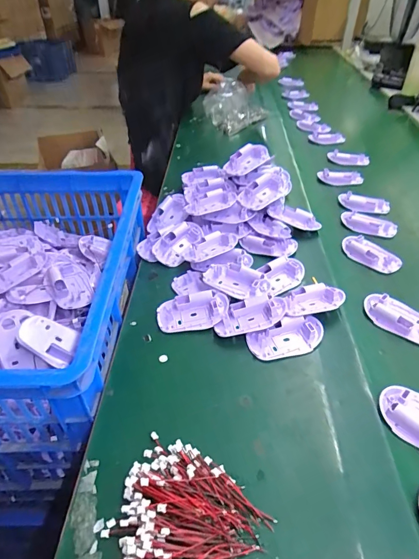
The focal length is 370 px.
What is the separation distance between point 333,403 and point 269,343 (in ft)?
0.328

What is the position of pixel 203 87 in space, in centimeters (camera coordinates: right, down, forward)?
(-1.7, -59.0, 114.4)

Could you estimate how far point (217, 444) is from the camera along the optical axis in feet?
1.208

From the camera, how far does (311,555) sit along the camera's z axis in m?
0.296

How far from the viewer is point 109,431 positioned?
38.2 centimetres

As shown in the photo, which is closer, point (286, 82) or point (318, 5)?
point (286, 82)

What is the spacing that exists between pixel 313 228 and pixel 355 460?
38.1 cm

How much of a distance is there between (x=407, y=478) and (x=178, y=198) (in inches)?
20.70

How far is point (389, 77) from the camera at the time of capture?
1.257 metres

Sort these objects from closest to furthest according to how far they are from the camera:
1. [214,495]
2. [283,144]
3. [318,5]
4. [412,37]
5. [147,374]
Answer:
[214,495], [147,374], [283,144], [412,37], [318,5]

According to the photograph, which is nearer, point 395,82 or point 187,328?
point 187,328

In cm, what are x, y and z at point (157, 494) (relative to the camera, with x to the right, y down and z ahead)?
(-4.5, 18.9, 32.0)

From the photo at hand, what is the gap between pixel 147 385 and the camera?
422 millimetres

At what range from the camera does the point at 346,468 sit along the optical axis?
349mm

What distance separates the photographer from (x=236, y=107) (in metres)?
1.037

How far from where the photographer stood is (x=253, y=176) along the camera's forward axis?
2.215 ft

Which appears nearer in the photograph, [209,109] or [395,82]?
[209,109]

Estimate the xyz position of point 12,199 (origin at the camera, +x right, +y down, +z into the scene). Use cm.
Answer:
(-37.3, -15.0, 69.4)

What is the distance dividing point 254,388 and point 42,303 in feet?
1.049

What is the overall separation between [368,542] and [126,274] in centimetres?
45.6

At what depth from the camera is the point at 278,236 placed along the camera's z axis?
596 millimetres

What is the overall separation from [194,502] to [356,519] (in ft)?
0.462

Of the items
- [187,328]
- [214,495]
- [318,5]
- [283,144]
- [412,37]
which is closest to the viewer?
[214,495]
